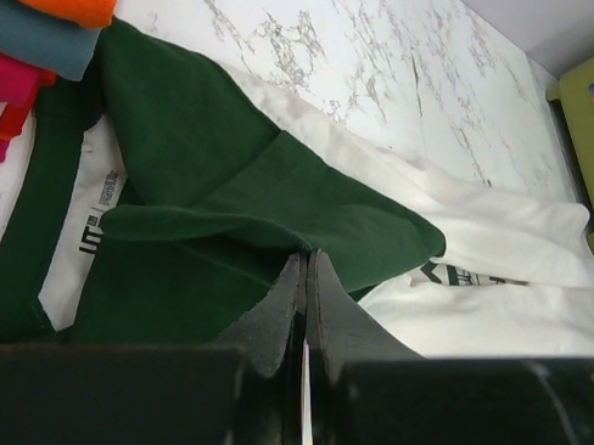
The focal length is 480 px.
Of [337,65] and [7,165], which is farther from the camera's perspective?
[337,65]

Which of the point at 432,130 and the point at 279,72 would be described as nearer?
the point at 279,72

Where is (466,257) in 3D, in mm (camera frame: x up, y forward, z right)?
(-31, 429, 154)

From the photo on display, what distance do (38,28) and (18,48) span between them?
0.01m

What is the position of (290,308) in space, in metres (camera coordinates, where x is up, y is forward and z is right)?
(-0.017, 0.099, -0.001)

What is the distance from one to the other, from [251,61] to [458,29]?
395 millimetres

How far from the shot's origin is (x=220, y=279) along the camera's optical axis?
0.859 feet

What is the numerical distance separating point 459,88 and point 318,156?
1.079ft

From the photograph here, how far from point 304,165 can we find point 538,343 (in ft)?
1.06

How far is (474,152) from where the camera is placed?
0.54 meters

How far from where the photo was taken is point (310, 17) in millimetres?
438

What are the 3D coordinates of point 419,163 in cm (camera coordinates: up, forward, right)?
(5.7, 45.3, 11.8)

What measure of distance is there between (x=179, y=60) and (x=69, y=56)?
0.13 meters

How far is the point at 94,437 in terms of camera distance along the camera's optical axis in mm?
31

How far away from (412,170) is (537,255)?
186 mm

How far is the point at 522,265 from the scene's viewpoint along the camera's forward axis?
0.48 m

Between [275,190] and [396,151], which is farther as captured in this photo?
[396,151]

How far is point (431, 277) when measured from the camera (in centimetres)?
40.5

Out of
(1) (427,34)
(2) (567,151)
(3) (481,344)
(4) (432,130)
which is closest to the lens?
(3) (481,344)

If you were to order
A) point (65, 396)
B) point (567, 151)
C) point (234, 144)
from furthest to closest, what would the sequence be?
point (567, 151), point (234, 144), point (65, 396)

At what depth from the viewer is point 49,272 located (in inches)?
9.26

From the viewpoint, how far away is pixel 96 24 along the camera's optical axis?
16.1 cm

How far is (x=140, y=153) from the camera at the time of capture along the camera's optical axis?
260 millimetres
